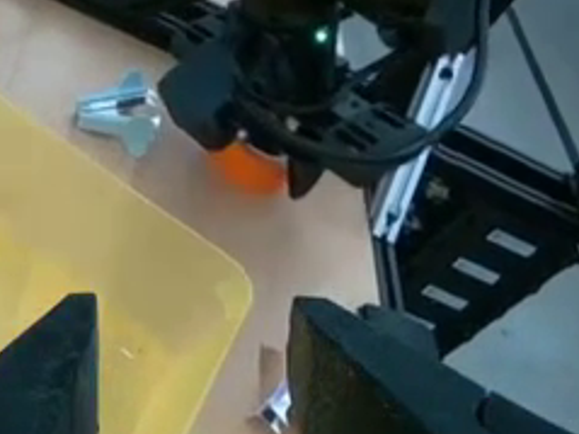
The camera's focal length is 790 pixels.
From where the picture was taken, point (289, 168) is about 54.1 cm away.
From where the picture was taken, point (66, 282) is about 41.3 cm away.
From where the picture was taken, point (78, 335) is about 8.7 cm away.
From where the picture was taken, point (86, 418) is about 8.7 cm away.
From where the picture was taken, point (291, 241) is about 54.8 cm away.
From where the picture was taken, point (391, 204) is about 62.0 cm away.
